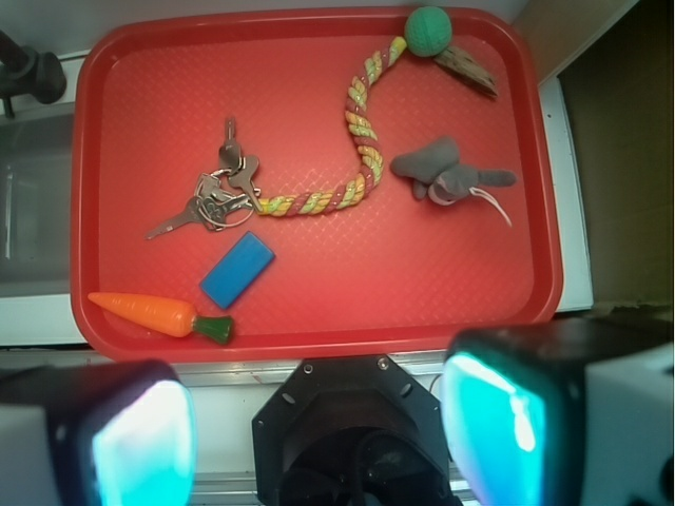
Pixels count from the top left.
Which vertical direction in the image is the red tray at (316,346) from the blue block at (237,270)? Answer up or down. down
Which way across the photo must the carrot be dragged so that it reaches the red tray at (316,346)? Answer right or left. right
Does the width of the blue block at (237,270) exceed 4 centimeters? No
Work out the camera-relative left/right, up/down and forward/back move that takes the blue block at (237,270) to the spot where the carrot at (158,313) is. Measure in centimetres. left: 6.0, down: 3.3, back: 0.7
